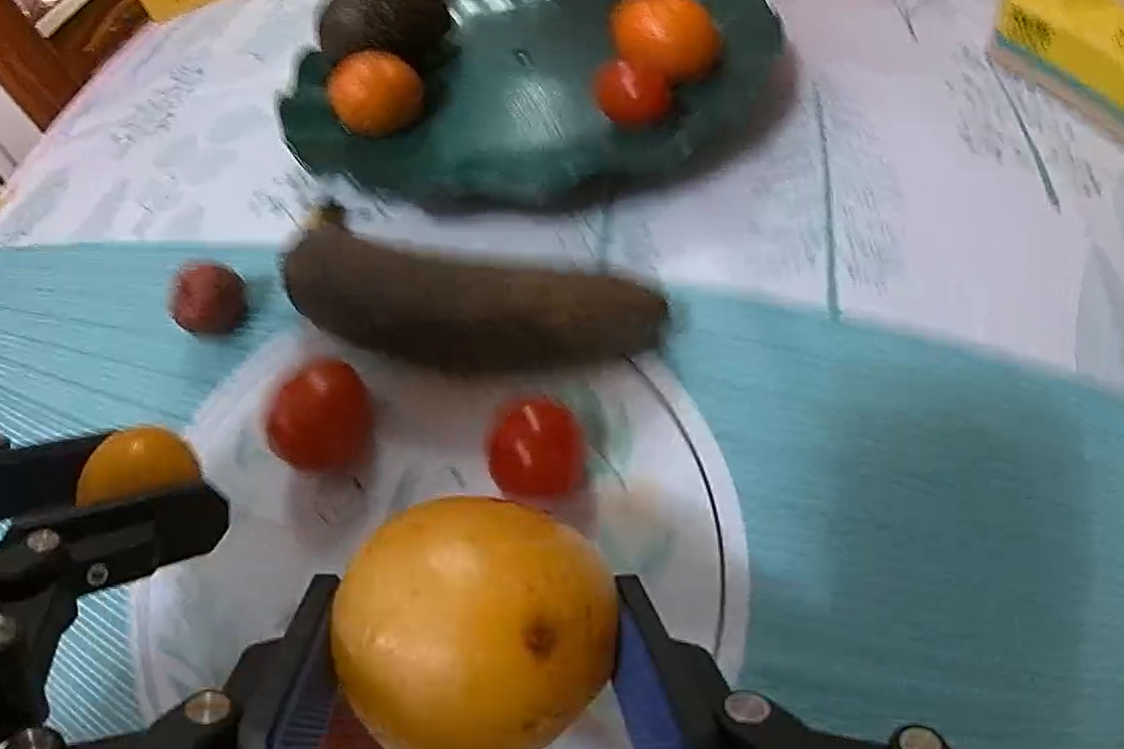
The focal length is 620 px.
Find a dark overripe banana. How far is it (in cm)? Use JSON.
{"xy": [473, 320], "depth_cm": 17.1}
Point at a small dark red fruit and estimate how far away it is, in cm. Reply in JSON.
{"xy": [208, 297], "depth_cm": 21.6}
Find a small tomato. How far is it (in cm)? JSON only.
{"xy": [631, 91], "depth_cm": 20.2}
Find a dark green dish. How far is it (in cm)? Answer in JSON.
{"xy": [534, 139], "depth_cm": 23.0}
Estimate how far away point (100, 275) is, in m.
0.291
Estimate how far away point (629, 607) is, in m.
0.100
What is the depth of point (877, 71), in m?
0.210
